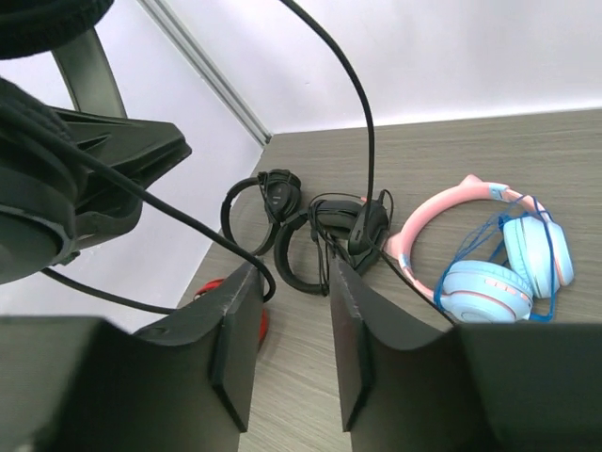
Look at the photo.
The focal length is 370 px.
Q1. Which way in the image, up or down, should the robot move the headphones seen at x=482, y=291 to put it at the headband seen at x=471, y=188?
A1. up

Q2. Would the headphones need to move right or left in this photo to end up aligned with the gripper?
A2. left

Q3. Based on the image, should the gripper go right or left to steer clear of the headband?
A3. left

